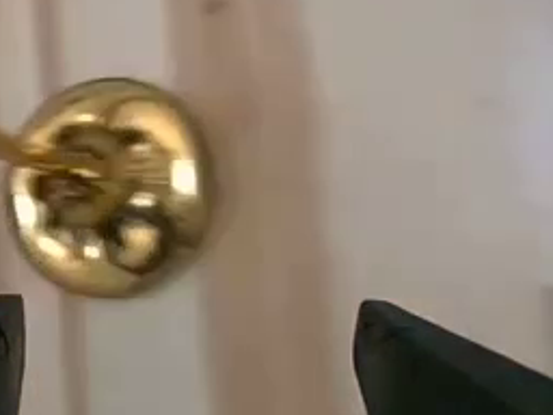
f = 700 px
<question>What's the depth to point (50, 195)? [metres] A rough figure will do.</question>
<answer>Along the camera's viewing axis, point (50, 195) is 0.18 metres out.</answer>
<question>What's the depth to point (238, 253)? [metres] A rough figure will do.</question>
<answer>Along the camera's viewing axis, point (238, 253) is 0.18 metres out.</answer>
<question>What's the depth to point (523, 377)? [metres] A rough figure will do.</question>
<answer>Along the camera's viewing axis, point (523, 377) is 0.08 metres out.</answer>
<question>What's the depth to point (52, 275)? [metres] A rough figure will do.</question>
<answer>Along the camera's viewing axis, point (52, 275) is 0.18 metres out.</answer>
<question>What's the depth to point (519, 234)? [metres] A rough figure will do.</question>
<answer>Along the camera's viewing axis, point (519, 234) is 0.18 metres out.</answer>
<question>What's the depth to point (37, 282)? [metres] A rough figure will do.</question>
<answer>Along the camera's viewing axis, point (37, 282) is 0.18 metres out.</answer>
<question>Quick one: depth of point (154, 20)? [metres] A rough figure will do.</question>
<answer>The camera's distance to point (154, 20) comes out to 0.19 metres.</answer>
